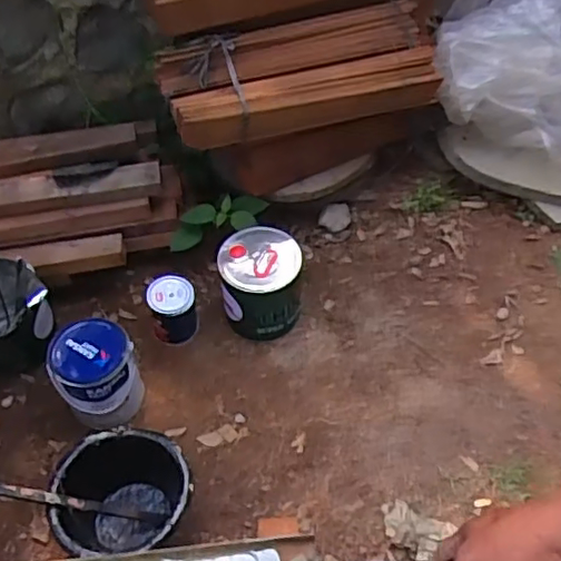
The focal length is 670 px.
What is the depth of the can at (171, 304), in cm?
154.8
